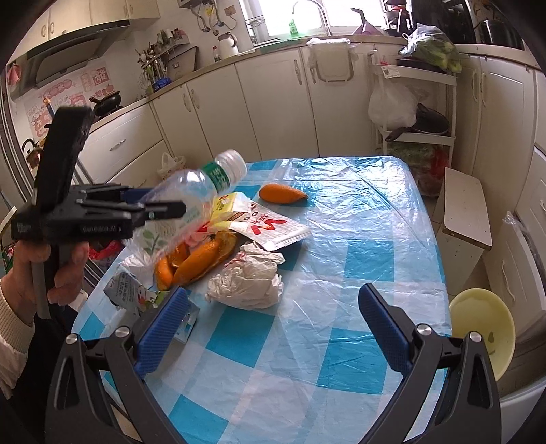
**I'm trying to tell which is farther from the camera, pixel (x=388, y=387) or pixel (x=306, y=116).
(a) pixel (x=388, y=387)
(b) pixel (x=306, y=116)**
b

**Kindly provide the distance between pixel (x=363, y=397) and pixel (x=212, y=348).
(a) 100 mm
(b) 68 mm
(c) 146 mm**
c

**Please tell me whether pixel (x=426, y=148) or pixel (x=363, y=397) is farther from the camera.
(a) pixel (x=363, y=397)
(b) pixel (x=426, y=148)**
b

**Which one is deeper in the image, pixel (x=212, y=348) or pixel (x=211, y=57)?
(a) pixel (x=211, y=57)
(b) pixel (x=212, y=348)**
a

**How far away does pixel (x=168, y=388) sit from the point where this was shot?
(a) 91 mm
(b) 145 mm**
b

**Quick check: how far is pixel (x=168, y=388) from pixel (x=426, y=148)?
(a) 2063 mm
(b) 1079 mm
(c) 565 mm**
b

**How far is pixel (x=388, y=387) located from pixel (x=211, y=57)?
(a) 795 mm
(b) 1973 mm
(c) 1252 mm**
b

